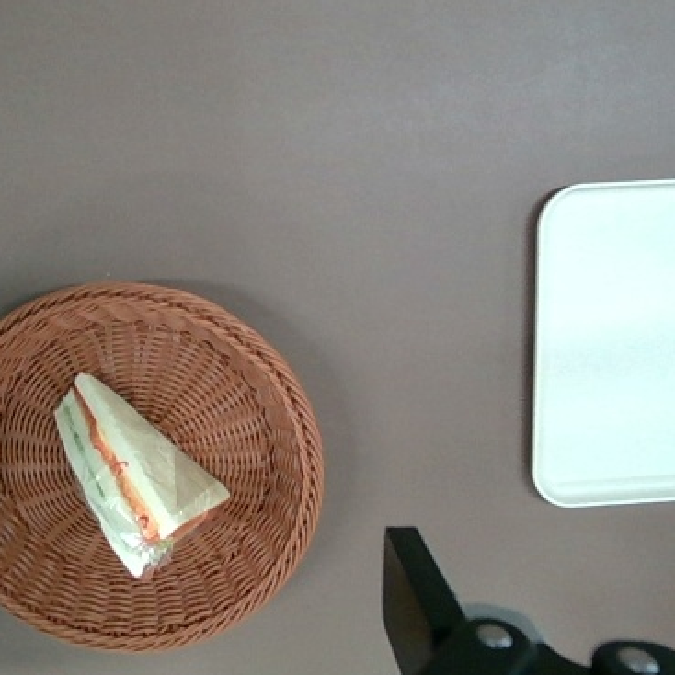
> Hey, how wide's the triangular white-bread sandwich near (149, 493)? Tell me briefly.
Probably around 76 millimeters.
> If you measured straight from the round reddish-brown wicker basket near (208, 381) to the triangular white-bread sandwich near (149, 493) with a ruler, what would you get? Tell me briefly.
About 111 millimeters apart.
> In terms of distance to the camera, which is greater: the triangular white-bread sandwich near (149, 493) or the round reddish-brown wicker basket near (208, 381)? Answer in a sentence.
The round reddish-brown wicker basket is further away.
